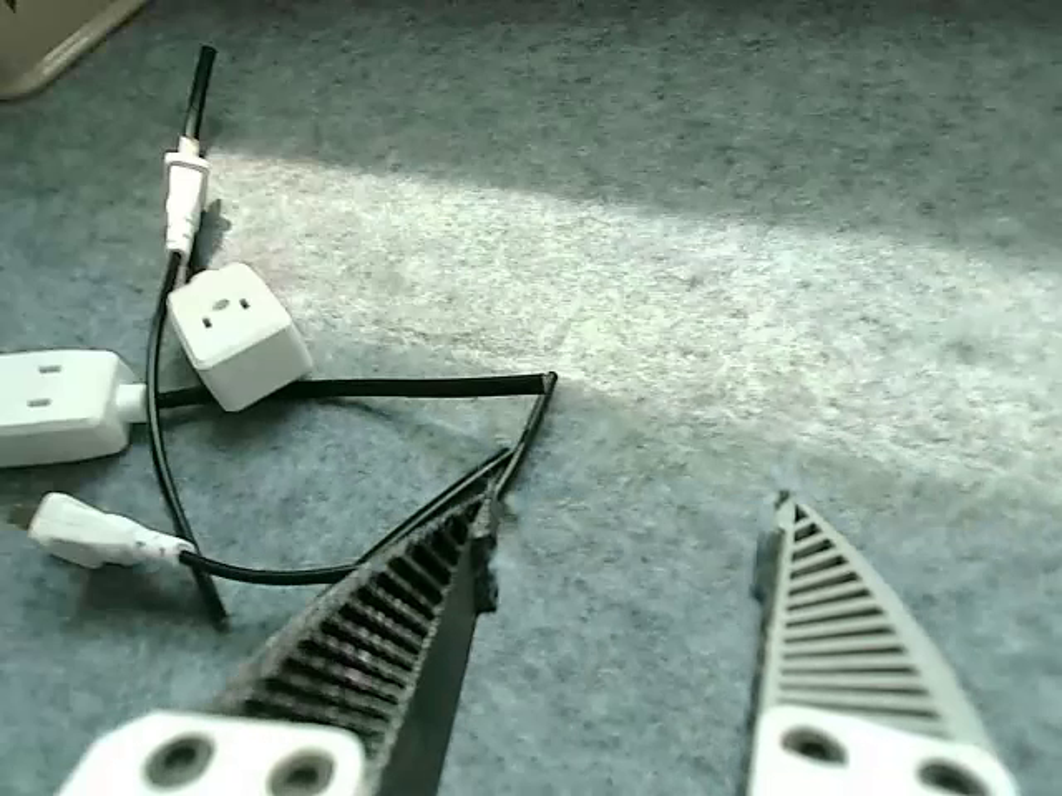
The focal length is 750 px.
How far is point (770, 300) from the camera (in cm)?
22.4
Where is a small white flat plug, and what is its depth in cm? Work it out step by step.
Pixel: (93, 533)
Edges: (34, 515), (155, 561)
Size in pixels = sqrt((155 - 34)**2 + (561 - 515)**2) = 129 px
True size ~ 3.4 cm
Depth = focal length * true size / size in pixels = 750 * 3.4 / 129 = 19.8 cm
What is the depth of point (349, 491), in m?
0.206
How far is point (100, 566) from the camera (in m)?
0.202
